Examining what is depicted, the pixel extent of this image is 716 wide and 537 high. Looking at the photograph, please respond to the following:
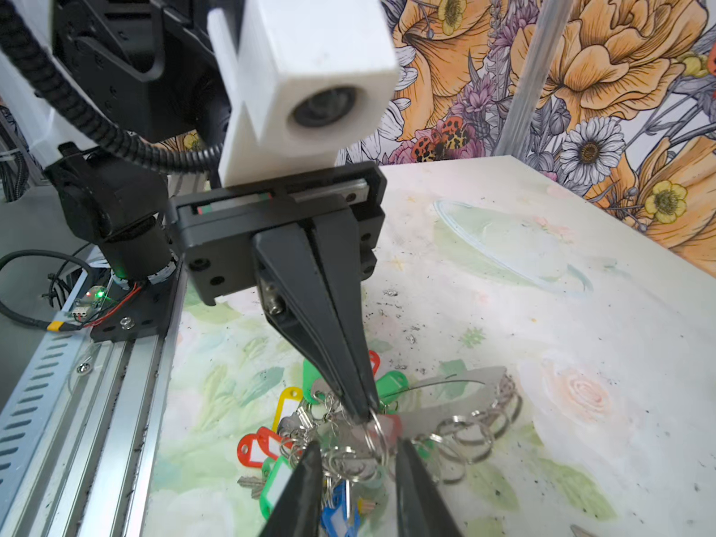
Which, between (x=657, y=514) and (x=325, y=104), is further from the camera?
(x=657, y=514)

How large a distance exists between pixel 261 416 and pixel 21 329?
285 mm

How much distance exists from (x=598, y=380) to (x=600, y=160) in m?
0.489

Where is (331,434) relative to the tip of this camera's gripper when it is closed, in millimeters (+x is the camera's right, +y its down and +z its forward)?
(-11, 14, 38)

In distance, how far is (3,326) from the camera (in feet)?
1.045

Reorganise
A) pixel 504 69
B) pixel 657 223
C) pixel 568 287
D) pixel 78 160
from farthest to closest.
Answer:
pixel 504 69 > pixel 657 223 > pixel 568 287 > pixel 78 160

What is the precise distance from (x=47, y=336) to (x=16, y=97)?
210 millimetres

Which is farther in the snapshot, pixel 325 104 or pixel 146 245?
pixel 146 245

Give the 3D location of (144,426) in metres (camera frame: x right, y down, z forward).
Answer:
(-0.186, 0.129, 0.256)

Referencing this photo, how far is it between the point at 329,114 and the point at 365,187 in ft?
0.239

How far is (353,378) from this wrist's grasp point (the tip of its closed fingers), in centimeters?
2.9

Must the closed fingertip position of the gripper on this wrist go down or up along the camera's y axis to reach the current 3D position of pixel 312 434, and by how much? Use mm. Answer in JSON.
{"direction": "down", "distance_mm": 29}

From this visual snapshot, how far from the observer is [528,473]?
23.0 cm

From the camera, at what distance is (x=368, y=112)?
86 mm

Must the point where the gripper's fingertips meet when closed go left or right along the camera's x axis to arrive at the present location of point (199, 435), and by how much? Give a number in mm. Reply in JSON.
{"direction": "left", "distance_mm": 131}

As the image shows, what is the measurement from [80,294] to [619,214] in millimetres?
868

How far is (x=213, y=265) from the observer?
0.127m

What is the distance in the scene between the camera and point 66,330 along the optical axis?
306mm

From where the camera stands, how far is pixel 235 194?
0.130 metres

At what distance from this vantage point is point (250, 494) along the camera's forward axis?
214mm

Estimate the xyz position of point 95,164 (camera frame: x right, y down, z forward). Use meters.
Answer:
(-0.231, -0.085, 0.270)

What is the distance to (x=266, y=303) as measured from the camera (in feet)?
0.498

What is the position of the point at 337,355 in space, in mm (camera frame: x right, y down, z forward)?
(-8, 32, 117)

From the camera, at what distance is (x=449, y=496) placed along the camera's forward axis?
217 mm

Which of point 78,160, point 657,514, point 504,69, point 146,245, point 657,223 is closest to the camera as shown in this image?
point 657,514

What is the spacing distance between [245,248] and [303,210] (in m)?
0.029

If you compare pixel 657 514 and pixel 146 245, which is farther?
pixel 146 245
